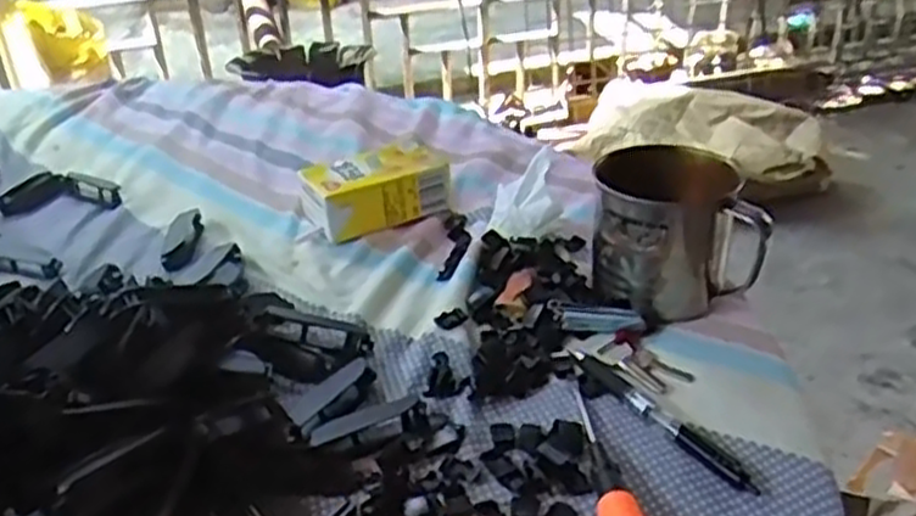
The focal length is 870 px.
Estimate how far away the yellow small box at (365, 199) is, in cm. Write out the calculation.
Edges: (302, 208), (449, 169)
Real span across the view: about 12.1 cm
Span in pixels = sqrt((449 - 302)^2 + (208 - 169)^2) = 152 px
Depth = focal length * real span / span in pixels = 870 * 12.1 / 152 = 69.3 cm
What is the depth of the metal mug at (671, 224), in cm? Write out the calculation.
Edges: (592, 233), (772, 233)
Real span across the view: about 11.7 cm
Span in pixels = 772 - 592 = 180 px
Depth = focal length * real span / span in pixels = 870 * 11.7 / 180 = 56.5 cm
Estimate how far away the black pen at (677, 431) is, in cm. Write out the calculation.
Edges: (571, 355), (760, 491)
Real span across the view: about 12.8 cm
Span in pixels = sqrt((760 - 571)^2 + (491 - 355)^2) = 233 px
Depth = focal length * real span / span in pixels = 870 * 12.8 / 233 = 47.8 cm
